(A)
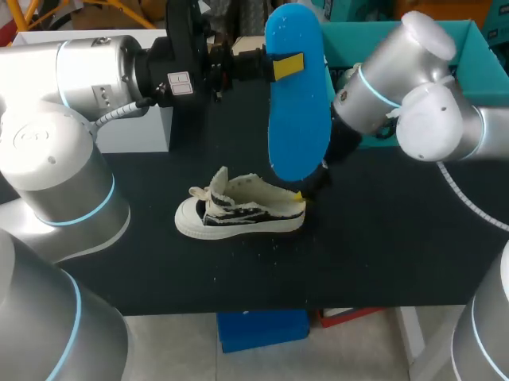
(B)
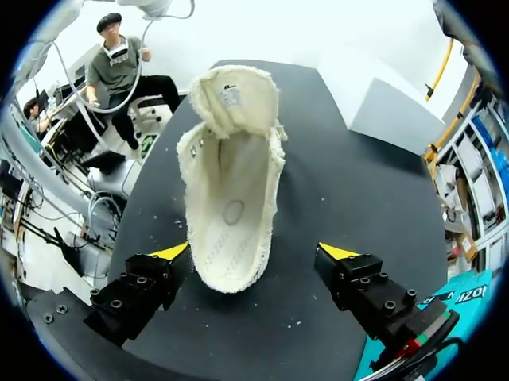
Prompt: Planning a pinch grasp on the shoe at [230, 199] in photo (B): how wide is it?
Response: Approx. 3.3 inches.

